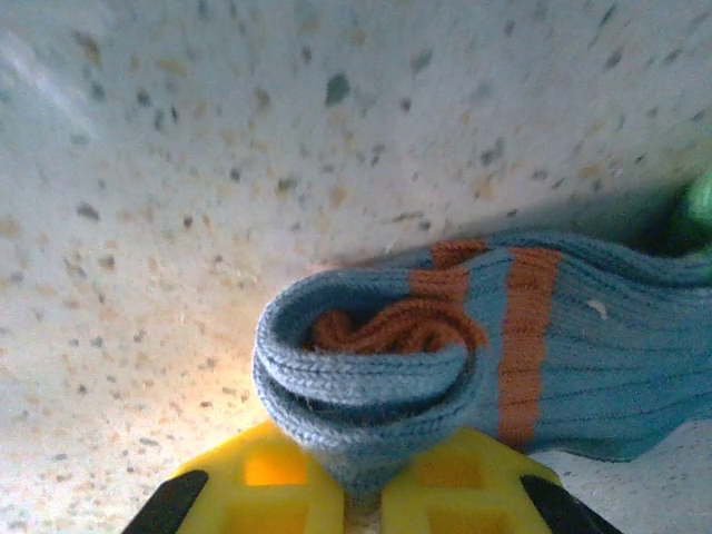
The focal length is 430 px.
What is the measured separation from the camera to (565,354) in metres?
0.093

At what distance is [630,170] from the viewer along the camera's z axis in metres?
0.076

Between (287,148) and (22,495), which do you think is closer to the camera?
(287,148)

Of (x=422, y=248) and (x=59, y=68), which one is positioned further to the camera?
(x=422, y=248)

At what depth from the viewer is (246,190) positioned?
65mm

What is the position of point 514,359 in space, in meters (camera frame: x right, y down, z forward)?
(0.034, 0.020, 0.092)

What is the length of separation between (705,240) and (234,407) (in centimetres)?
10.4

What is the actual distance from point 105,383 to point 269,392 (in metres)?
0.044

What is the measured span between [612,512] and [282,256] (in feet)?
0.784

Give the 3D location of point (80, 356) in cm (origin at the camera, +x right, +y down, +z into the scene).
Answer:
(-5.2, 1.7, 8.1)

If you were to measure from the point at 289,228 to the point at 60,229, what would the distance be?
3.4 cm

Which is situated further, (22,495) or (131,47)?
(22,495)

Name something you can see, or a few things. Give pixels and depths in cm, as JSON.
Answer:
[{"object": "speckled table", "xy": [224, 167], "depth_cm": 6.2}, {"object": "orange cuff", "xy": [389, 328], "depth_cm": 7.1}, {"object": "blue-grey sock", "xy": [579, 334], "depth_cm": 9.0}]

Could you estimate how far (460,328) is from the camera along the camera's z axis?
72mm

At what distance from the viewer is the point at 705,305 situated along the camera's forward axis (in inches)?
3.39

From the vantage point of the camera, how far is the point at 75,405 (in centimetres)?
9.0

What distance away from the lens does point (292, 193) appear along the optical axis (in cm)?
6.7

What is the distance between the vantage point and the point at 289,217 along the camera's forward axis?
7.0 cm
